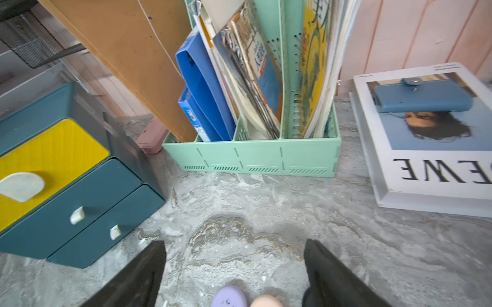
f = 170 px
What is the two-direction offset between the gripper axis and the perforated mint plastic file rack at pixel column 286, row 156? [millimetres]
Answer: The gripper should go 82 millimetres right and 48 millimetres down.
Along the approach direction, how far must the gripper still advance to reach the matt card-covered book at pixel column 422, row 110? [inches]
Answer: 8.4 inches in the pointing direction.
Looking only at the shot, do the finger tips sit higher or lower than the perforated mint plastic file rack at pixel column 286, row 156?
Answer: In the shot, the finger tips appear lower than the perforated mint plastic file rack at pixel column 286, row 156.
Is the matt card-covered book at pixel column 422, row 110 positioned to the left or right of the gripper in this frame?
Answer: The answer is right.
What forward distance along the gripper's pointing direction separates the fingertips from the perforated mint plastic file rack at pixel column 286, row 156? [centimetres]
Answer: Looks like 19.4 centimetres.
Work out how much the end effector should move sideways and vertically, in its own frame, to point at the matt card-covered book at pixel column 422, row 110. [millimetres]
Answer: The alignment correction needed for the matt card-covered book at pixel column 422, row 110 in the gripper's own frame is 297 millimetres right and 20 millimetres up.
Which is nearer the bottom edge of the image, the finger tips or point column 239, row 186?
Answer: The finger tips are nearer the bottom of the image than point column 239, row 186.
